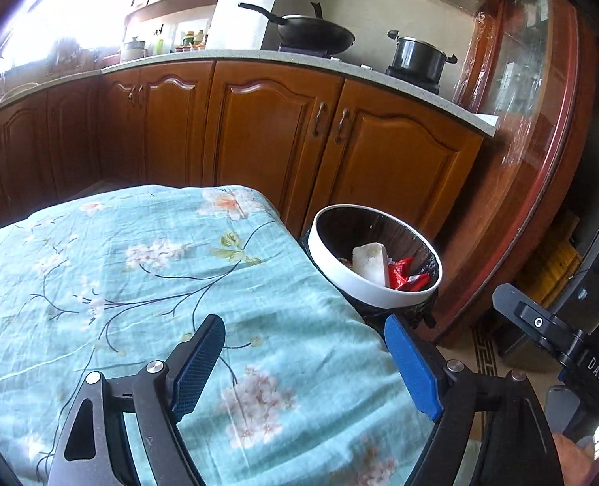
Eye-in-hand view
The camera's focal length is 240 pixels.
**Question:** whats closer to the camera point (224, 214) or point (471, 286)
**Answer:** point (224, 214)

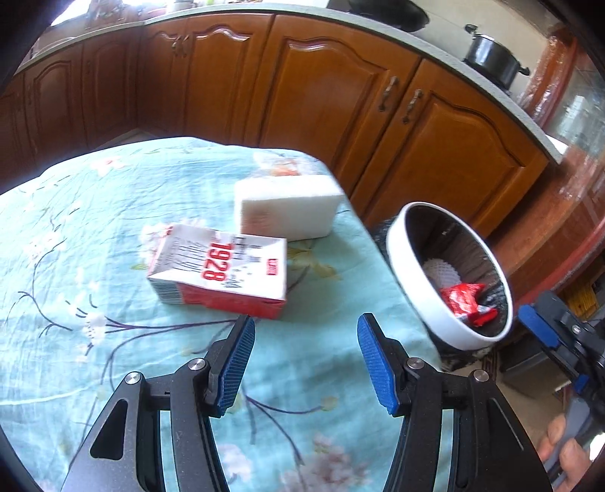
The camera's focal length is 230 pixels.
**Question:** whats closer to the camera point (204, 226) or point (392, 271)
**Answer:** point (204, 226)

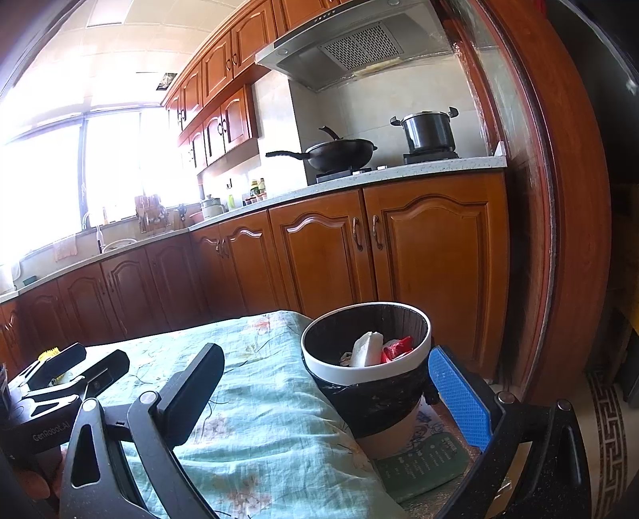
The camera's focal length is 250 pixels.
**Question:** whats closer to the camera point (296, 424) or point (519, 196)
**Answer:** point (296, 424)

